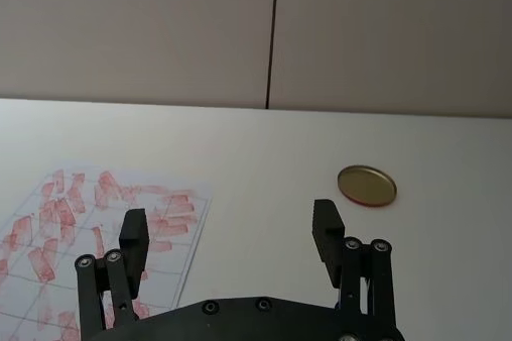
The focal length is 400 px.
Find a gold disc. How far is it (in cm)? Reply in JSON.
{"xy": [365, 185], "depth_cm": 44.9}
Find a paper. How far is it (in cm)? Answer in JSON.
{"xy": [11, 306], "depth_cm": 33.0}
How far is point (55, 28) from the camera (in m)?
0.553
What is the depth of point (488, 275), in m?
0.361
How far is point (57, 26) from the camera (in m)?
0.551
